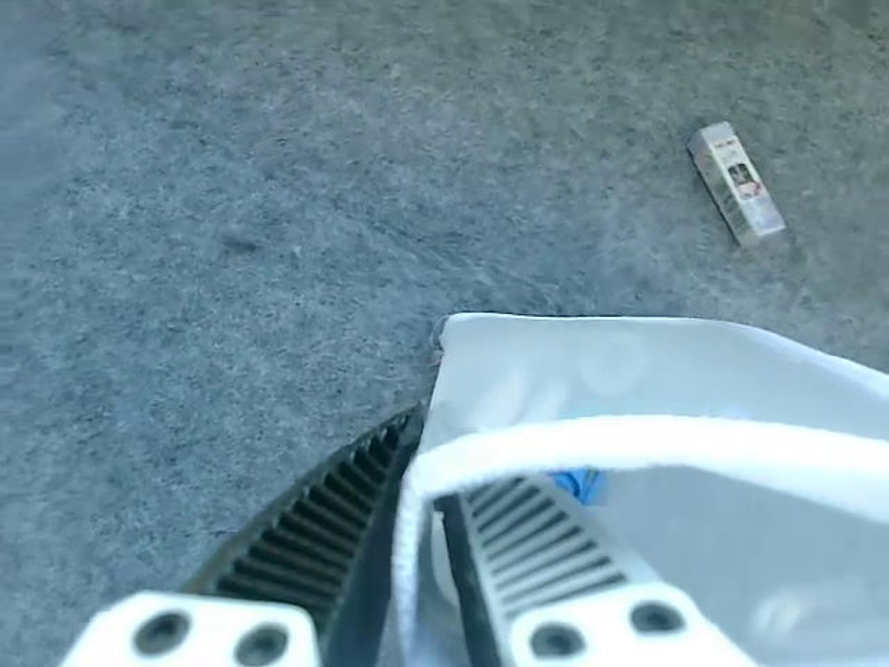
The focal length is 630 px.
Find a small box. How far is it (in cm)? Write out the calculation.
Location: (742, 198)
Endpoints: (704, 128), (763, 237)
Span in pixels = √((763 - 704)² + (237 - 128)²) = 124 px
Physical span ≈ 5.8 cm
Depth = focal length × physical span / span in pixels = 630 × 5.8 / 124 = 29.5 cm
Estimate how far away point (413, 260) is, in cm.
29.3
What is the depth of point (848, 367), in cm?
28.1
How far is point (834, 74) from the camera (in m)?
0.322
